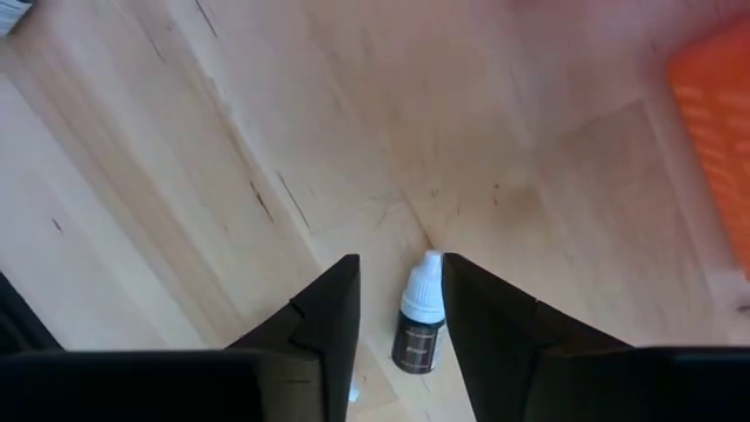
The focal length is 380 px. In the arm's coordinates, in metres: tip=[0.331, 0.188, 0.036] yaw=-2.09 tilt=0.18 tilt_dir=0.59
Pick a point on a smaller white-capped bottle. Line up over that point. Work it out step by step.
Smaller white-capped bottle: pixel (420, 332)
Spot straight below the gripper: (418, 225)
Offset right in the picture ≈ 0.002 m
Offset up in the picture ≈ -0.036 m
Picture right, in the arm's axes = (cos(yaw), sin(yaw)) = (cos(-2.09), sin(-2.09)) = (-0.496, -0.868)
Picture up, in the arm's axes = (-sin(yaw), cos(yaw)) = (0.868, -0.496)
Move = offset right * picture right + offset up * picture up = 0.002 * (-0.496, -0.868) + (-0.036) * (0.868, -0.496) = (-0.032, 0.016) m
Target = tip + move = (0.331, 0.188) + (-0.032, 0.016) = (0.299, 0.204) m
Length of the move = sqrt((-0.032)^2 + 0.016^2) = 0.036 m
Already lined up (within 0.02 m)? 0.036 >= 0.02, so no
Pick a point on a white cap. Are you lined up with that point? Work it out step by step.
White cap: pixel (423, 308)
Spot straight below the gripper: (418, 225)
Offset right in the picture ≈ 0.004 m
Offset up in the picture ≈ -0.027 m
Picture right, in the arm's axes = (cos(yaw), sin(yaw)) = (cos(-2.09), sin(-2.09)) = (-0.496, -0.868)
Picture up, in the arm's axes = (-sin(yaw), cos(yaw)) = (0.868, -0.496)
Move = offset right * picture right + offset up * picture up = 0.004 * (-0.496, -0.868) + (-0.027) * (0.868, -0.496) = (-0.025, 0.010) m
Target = tip + move = (0.331, 0.188) + (-0.025, 0.010) = (0.306, 0.198) m
Length of the move = sqrt((-0.025)^2 + 0.010^2) = 0.027 m
Lined up (within 0.02 m)? 0.027 >= 0.02, so no
